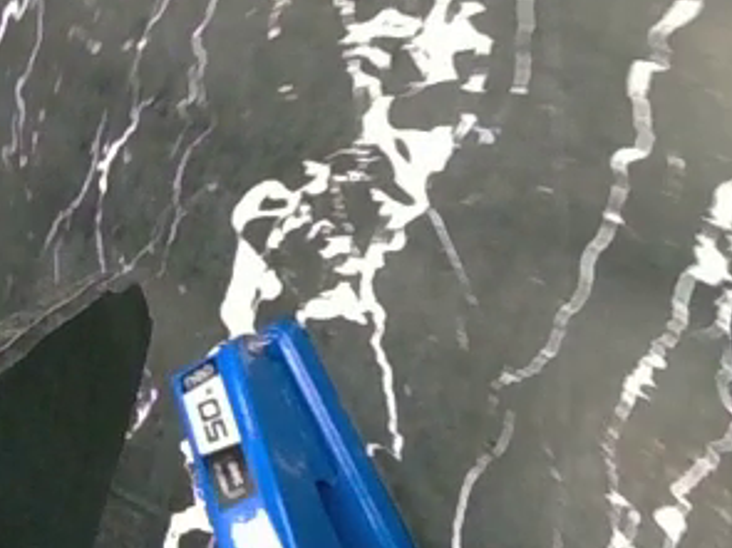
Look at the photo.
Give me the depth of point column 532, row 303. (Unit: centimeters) Approximately 29.9 centimeters
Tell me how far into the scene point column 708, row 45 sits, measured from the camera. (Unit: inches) Approximately 10.8 inches
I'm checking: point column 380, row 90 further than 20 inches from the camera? No
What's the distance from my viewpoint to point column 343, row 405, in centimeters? Approximately 32.2 centimeters
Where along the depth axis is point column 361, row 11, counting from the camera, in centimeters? Approximately 31.6 centimeters
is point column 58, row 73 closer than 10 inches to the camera No
